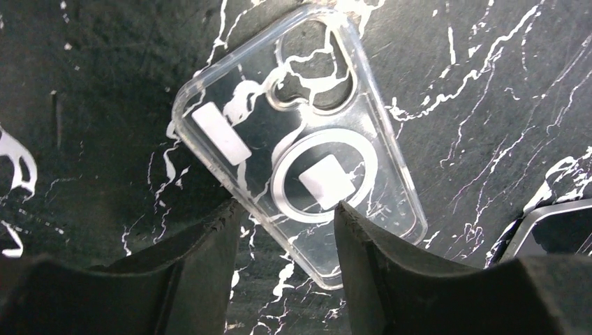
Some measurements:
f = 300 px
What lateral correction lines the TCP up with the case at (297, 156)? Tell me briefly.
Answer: For the case at (297, 156): 0.2 inches right.
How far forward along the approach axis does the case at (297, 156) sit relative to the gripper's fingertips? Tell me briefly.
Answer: The case at (297, 156): 0.6 inches.
